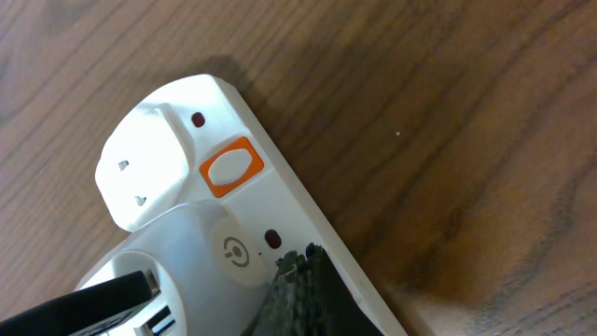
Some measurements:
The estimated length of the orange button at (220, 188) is 2 cm.
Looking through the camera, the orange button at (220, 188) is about 11 cm away.
